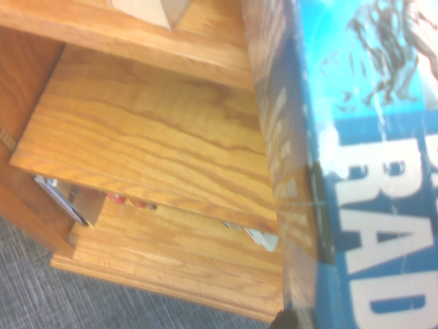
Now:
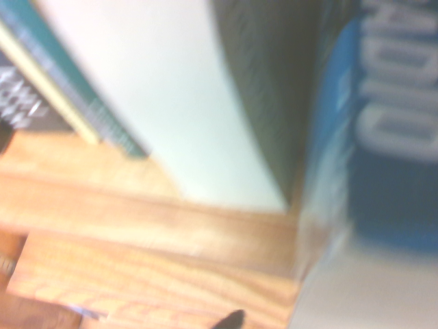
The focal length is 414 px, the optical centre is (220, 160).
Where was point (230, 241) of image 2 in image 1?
[157, 40]
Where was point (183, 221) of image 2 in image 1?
[129, 26]
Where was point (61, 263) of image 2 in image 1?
[55, 147]
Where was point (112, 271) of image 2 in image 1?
[97, 156]
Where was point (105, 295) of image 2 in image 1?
[90, 173]
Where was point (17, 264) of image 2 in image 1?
[19, 145]
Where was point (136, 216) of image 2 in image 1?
[100, 21]
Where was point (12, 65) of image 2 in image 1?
out of view
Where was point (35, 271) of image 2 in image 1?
[33, 151]
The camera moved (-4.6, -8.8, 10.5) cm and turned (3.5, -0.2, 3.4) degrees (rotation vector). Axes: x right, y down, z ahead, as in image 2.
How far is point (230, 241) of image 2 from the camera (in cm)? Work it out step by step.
In image 1: (157, 40)
Lens distortion: small
With the camera's turn undone = (157, 40) rotated by (-3.5, 0.2, -3.4) degrees = (153, 71)
Shift in y = 71 - 241 = -170 px
Pixels from centre = 71 - 160 = -89 px
Depth = (focal length * move down - pixels from centre * move ahead) / shift = (414 * (-8.8) - (-89) * 10.5) / (-170) = (-3643.2 - (-934.5)) / (-170) = -2708.7 / (-170) = 15.9 cm
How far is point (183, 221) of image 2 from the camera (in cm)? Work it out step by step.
In image 1: (129, 26)
Lens distortion: small
With the camera's turn undone = (129, 26) rotated by (-3.5, 0.2, -3.4) degrees = (125, 59)
Shift in y = 59 - 221 = -162 px
Pixels from centre = 59 - 160 = -101 px
Depth = (focal length * move down - pixels from centre * move ahead) / shift = (414 * (-8.8) - (-101) * 10.5) / (-162) = (-3643.2 - (-1060.5)) / (-162) = -2582.7 / (-162) = 15.9 cm
